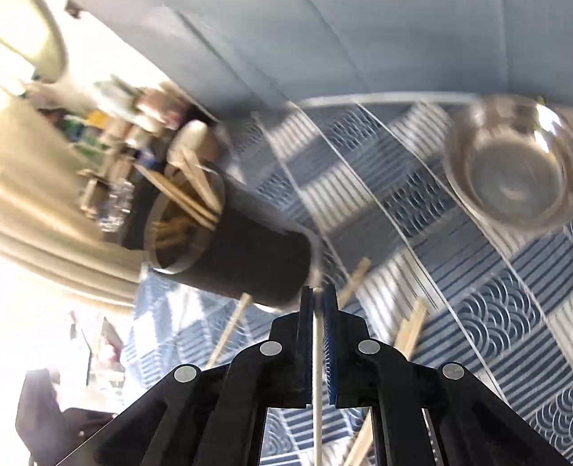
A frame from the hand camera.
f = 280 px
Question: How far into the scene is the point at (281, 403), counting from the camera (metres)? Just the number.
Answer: 0.069

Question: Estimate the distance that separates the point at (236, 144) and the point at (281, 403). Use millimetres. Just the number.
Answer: 496

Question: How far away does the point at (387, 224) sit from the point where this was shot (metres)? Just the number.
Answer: 0.288

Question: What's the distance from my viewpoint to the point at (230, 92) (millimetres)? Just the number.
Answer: 469

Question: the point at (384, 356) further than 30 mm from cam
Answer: yep

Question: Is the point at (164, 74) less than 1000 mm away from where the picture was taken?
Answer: yep

